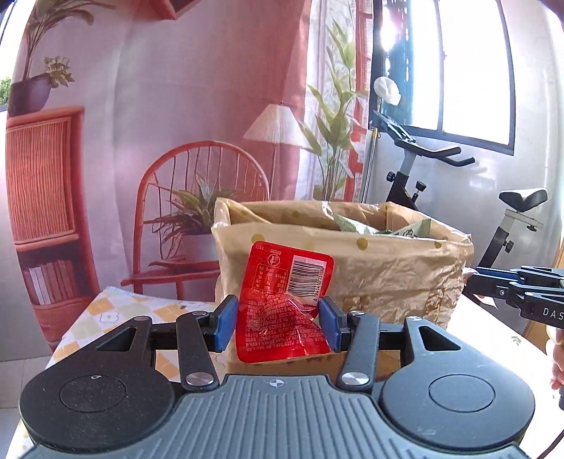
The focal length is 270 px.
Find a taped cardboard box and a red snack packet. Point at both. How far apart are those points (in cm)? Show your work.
Taped cardboard box: pixel (394, 278), depth ≈ 23.7 cm
Red snack packet: pixel (284, 281), depth ≈ 14.9 cm
Gap across the image ≈ 11.0 cm
Depth gap = 23.7 − 14.9 = 8.8 cm
Total distance = √(gap across the image² + depth gap²) = √(11.0² + 8.8²) = 14.1 cm
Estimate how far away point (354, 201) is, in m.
1.114
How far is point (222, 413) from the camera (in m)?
0.049
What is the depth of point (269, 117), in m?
0.718
